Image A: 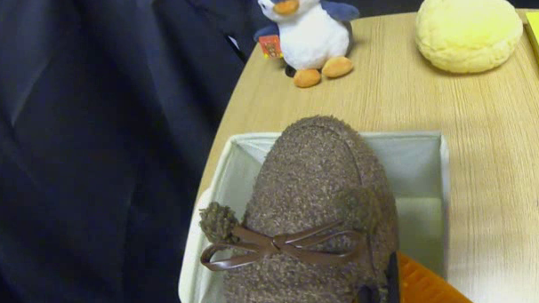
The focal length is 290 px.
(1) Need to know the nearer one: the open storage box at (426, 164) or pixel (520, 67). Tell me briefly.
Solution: the open storage box at (426, 164)
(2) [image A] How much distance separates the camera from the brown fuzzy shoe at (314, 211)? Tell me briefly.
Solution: 0.127m from the camera.
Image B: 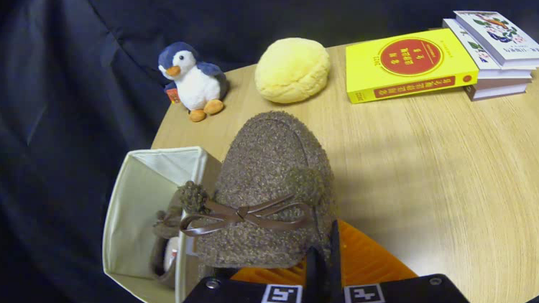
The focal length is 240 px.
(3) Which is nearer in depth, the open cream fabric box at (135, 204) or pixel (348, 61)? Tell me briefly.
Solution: The open cream fabric box at (135, 204) is closest.
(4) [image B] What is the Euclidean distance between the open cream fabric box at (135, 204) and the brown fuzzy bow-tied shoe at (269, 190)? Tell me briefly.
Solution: 0.340m
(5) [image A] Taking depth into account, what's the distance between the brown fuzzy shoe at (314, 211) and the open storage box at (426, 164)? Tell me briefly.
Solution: I get 0.135m.
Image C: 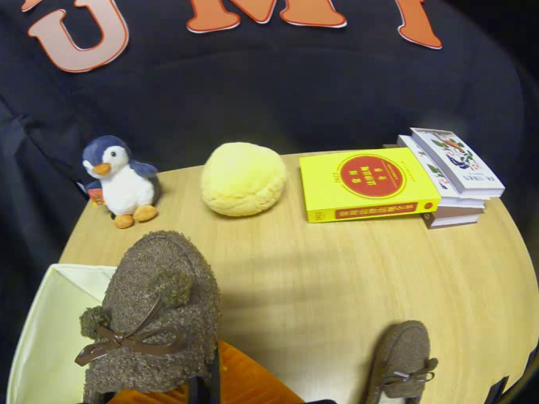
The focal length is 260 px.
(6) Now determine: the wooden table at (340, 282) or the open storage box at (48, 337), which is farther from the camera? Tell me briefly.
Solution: The more distant is the wooden table.
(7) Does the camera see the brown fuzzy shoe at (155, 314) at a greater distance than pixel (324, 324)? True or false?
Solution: false
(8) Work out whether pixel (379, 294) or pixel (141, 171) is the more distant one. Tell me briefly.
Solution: I'd go with pixel (141, 171).
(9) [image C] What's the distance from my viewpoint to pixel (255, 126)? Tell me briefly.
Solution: Its depth is about 0.648m.
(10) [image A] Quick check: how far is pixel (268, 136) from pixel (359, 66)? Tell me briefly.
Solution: I get 0.301m.
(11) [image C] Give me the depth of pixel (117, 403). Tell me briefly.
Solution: That's 0.052m.
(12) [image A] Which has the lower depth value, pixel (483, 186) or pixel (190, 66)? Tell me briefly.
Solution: Pixel (483, 186), by the look of it.
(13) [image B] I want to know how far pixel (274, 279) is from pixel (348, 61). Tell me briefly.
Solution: I get 0.497m.
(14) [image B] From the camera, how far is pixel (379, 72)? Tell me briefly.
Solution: Somewhere near 0.394m.
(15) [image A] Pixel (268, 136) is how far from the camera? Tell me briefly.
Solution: 0.257m from the camera.
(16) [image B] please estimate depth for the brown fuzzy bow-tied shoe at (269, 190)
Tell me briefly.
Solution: 0.129m from the camera.
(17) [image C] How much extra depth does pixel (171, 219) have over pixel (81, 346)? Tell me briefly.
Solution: Approximately 0.269m.
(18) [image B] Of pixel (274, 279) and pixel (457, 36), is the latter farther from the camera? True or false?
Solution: true
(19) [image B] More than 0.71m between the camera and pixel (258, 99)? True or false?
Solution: false
